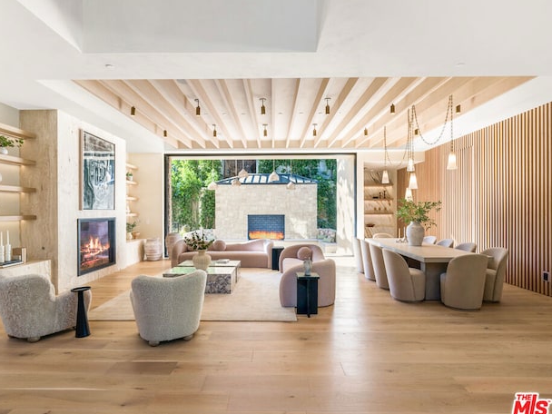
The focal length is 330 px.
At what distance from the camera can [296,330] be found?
365cm

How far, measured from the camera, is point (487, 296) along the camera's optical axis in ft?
15.5

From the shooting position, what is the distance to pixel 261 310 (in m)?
4.36

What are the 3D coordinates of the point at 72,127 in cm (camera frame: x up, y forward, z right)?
(136, 561, -350)

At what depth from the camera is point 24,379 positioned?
2.61m

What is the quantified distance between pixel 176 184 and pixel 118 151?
8.00 meters

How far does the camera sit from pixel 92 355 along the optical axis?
3030 mm

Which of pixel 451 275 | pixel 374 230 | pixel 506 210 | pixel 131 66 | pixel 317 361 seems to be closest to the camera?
pixel 317 361

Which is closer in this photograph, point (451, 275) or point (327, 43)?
point (327, 43)

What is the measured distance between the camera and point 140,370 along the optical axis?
2.74 m

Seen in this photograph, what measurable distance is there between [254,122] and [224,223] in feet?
19.6

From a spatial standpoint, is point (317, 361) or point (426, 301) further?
point (426, 301)

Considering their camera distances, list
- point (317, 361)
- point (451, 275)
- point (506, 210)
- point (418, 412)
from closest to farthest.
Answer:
1. point (418, 412)
2. point (317, 361)
3. point (451, 275)
4. point (506, 210)

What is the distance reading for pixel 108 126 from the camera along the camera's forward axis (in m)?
6.45

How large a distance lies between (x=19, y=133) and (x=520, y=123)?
8053mm

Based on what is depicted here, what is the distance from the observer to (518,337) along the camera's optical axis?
3491 mm

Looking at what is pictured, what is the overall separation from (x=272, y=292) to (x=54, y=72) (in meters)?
4.11

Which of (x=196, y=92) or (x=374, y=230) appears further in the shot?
(x=374, y=230)

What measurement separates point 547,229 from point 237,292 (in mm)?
4908

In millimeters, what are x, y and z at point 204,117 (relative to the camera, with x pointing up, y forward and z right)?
(1796, 6613, -1435)

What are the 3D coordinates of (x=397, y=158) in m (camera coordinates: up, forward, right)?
(1.36, 9.33, 3.40)

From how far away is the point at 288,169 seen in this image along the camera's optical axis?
1694 centimetres

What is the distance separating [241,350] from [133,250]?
6119mm
